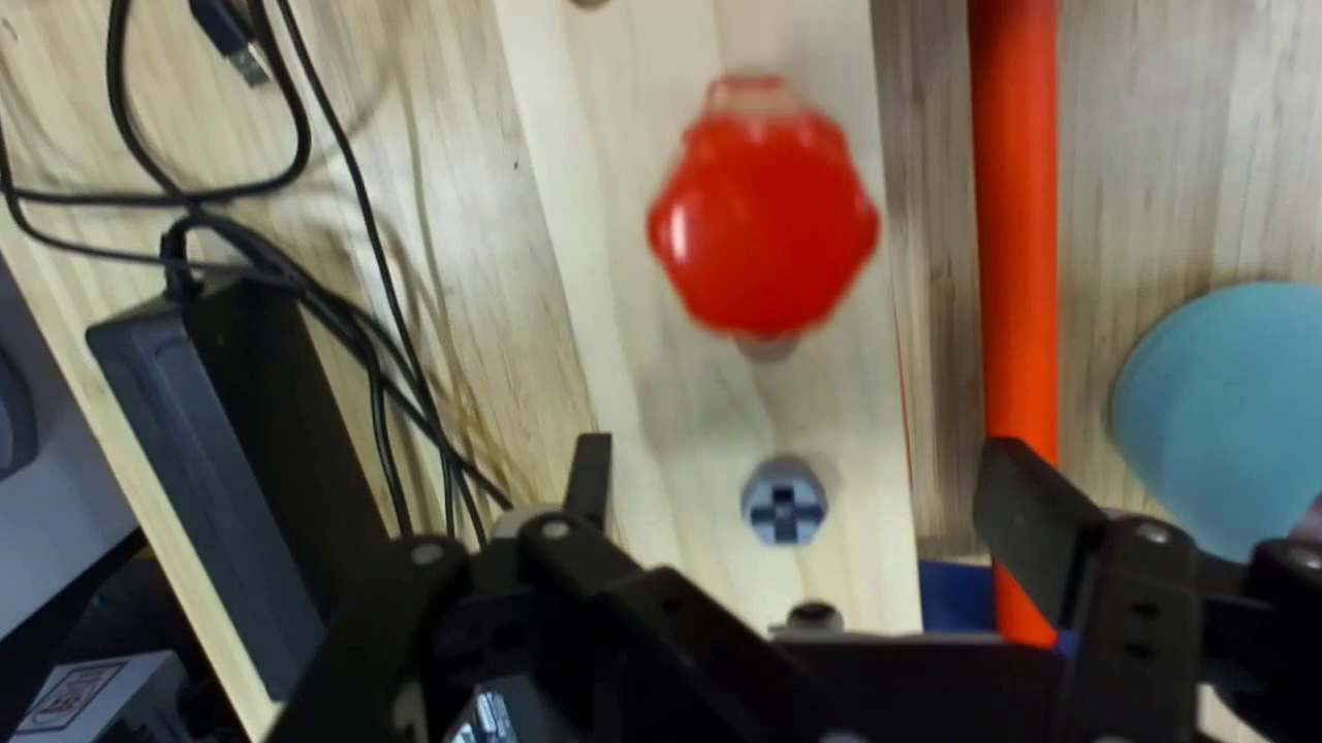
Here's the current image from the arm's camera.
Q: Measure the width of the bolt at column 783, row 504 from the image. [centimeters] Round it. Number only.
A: 2
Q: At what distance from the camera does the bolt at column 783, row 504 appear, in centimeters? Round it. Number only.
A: 17
